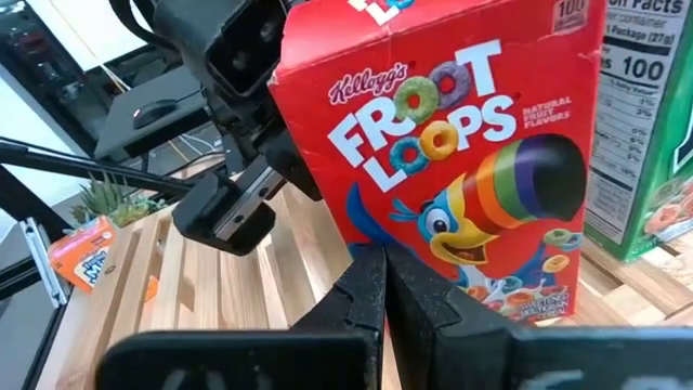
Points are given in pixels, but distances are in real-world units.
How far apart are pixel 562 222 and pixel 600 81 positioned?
2.10 inches

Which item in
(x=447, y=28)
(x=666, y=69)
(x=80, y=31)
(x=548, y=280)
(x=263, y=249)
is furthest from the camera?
(x=80, y=31)

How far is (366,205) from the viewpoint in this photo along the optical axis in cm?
9.9

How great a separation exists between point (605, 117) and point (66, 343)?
0.626 meters

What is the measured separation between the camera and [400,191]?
0.316 ft

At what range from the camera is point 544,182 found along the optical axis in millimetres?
93

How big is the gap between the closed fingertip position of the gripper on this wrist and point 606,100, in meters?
0.091

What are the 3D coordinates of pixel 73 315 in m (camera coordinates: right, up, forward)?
(-0.412, -0.175, 0.508)

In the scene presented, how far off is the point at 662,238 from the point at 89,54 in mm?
3039

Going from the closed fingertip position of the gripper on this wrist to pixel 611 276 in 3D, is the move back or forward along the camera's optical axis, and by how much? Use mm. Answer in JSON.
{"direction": "forward", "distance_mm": 36}

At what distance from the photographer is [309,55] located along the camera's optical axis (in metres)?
0.078

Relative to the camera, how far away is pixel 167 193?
2.075 feet

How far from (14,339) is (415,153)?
27.40 inches

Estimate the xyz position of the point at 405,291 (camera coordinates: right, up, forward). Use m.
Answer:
(0.011, -0.021, 0.076)

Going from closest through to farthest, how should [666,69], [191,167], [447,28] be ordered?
1. [447,28]
2. [666,69]
3. [191,167]

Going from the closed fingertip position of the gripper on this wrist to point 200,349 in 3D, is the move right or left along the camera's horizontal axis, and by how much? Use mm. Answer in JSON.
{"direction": "left", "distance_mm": 26}

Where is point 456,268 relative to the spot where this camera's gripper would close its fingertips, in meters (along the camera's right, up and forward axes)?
(0.022, -0.005, 0.004)

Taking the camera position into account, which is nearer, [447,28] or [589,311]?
[447,28]

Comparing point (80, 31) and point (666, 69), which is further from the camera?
point (80, 31)

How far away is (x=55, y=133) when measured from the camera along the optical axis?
2590 mm

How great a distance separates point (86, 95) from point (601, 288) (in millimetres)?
3264

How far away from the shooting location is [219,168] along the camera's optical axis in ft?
2.282

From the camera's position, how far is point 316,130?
85 millimetres

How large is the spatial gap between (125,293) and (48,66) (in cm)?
305.8

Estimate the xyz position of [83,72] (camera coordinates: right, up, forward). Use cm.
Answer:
(-192.3, 87.9, 246.7)

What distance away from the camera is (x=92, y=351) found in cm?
20.4
